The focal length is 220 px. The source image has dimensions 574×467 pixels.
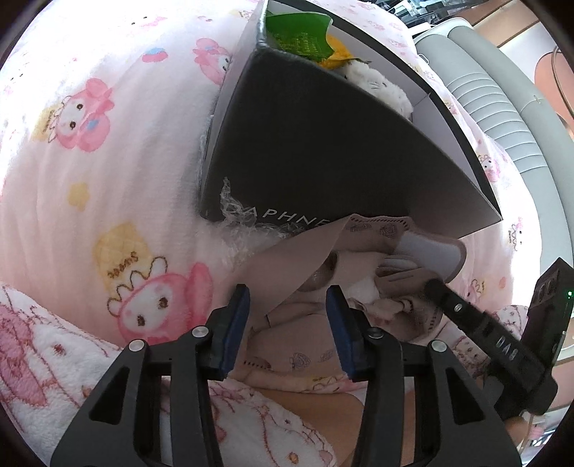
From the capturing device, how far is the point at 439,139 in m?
0.252

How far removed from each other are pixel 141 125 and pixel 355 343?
18.7 centimetres

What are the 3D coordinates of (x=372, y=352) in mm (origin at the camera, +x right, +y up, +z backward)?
(31, -41, -68)

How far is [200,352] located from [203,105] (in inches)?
6.81

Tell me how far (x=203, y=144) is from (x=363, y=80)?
18.7 cm

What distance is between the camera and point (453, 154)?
0.761ft

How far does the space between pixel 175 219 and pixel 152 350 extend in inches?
3.42

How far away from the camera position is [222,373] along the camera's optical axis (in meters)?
0.062

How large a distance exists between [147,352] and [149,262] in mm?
69

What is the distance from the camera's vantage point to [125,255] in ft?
0.364

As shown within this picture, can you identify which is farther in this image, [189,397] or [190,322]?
[190,322]

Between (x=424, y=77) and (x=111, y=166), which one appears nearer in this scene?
(x=111, y=166)

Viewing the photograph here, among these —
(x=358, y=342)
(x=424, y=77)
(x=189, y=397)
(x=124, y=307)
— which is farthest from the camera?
(x=424, y=77)

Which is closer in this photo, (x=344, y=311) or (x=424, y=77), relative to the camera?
(x=344, y=311)

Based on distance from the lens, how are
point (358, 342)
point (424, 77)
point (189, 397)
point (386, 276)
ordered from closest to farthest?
point (189, 397) < point (358, 342) < point (386, 276) < point (424, 77)

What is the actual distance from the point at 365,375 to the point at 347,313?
0.106 feet

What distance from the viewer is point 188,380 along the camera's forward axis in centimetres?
5.2

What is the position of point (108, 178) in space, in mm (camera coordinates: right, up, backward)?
(-118, 40, -108)

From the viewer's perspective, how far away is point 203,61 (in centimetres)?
15.8

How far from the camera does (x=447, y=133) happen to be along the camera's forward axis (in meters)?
0.237

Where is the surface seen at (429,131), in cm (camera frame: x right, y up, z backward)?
(22.9, 16.9, -26.4)

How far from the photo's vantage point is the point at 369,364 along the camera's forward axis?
6.3 cm

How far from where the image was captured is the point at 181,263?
5.05 inches
